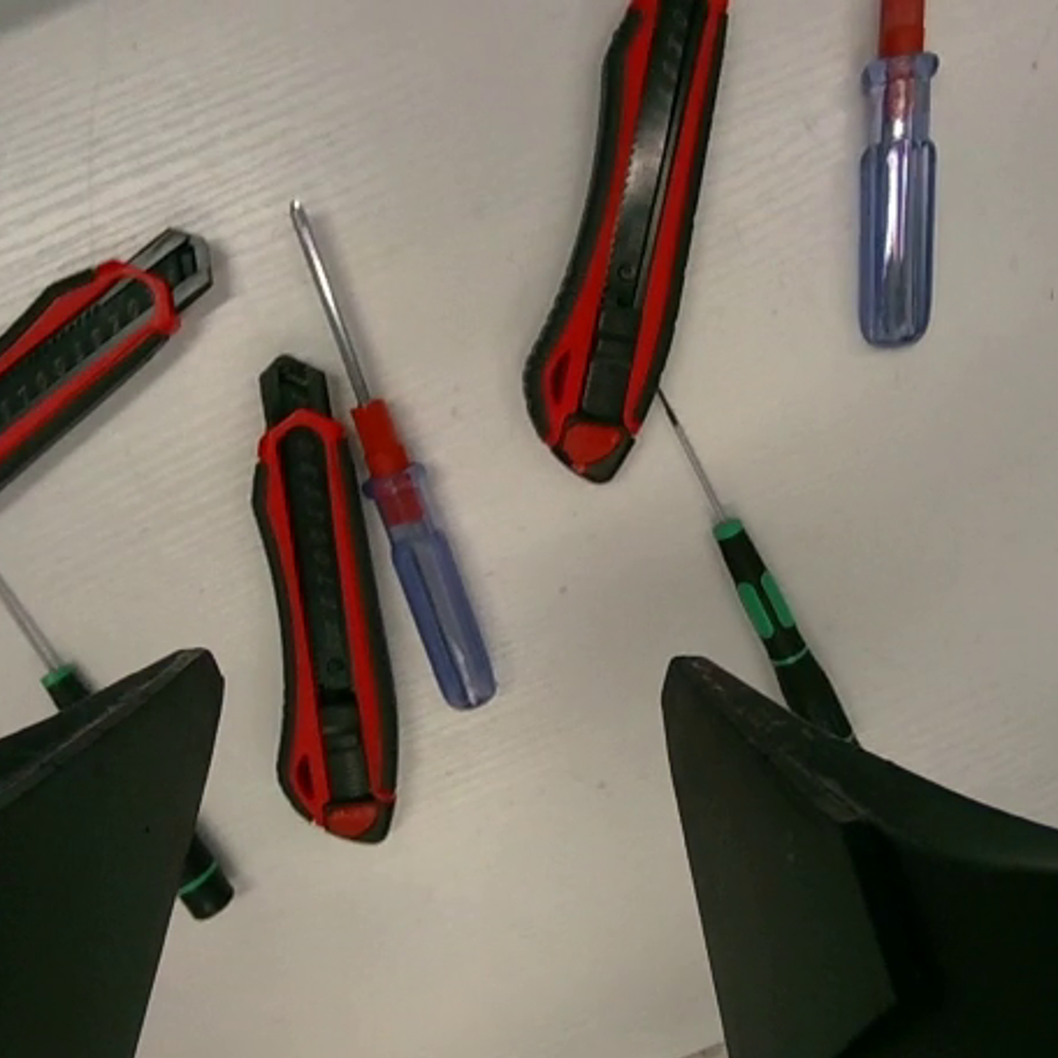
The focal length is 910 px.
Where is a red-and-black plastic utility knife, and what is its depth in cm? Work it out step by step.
Pixel: (337, 743)
Edges: (302, 365), (346, 839)
Span in pixels = sqrt((346 - 302)**2 + (839 - 365)**2) = 476 px
Actual span ~ 15.3 cm
Depth = focal length * actual span / span in pixels = 910 * 15.3 / 476 = 29.2 cm
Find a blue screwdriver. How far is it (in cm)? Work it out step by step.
Pixel: (425, 567)
Edges: (290, 210), (479, 704)
Span in pixels = sqrt((479 - 290)**2 + (704 - 210)**2) = 529 px
Actual span ~ 16.1 cm
Depth = focal length * actual span / span in pixels = 910 * 16.1 / 529 = 27.7 cm
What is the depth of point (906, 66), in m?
0.254
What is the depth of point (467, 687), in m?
0.292
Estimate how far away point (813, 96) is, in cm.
26.9
